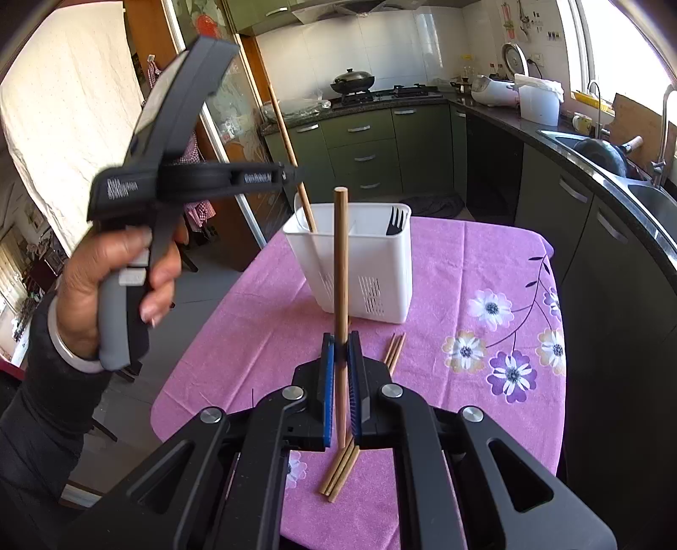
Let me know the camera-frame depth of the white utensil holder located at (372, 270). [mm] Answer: 291mm
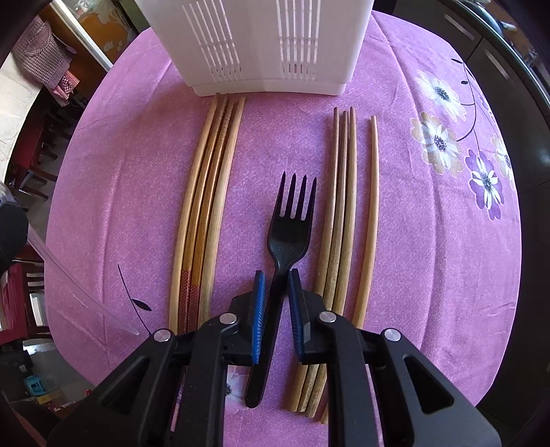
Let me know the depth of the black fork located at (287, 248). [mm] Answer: 128mm
